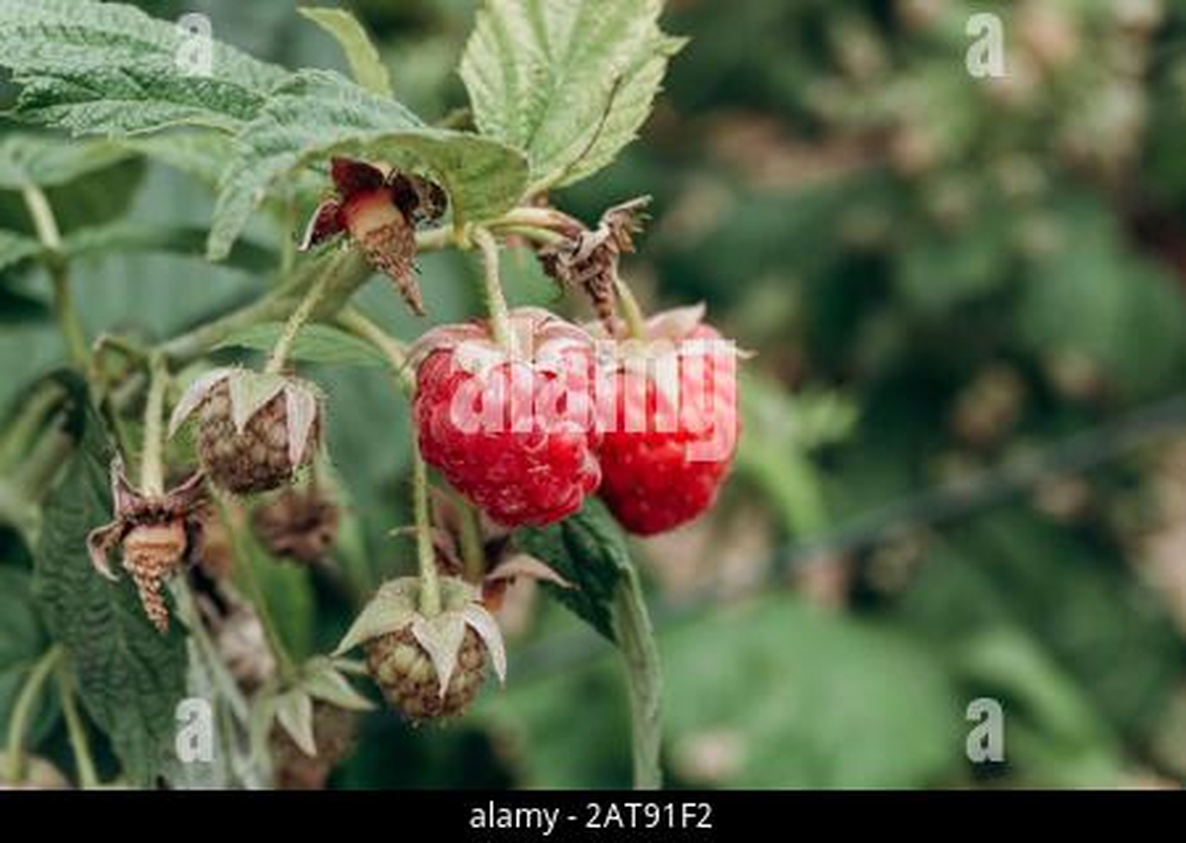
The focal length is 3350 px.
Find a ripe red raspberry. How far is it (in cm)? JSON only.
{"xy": [670, 425], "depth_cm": 36.2}
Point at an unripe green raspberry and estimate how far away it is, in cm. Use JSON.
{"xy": [428, 646], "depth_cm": 33.0}
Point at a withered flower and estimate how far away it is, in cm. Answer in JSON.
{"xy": [148, 536], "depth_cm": 32.6}
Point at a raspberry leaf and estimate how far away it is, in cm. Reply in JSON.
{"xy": [104, 615], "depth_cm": 34.8}
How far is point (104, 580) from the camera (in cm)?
34.7
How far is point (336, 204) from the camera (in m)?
0.313
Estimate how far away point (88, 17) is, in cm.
32.0
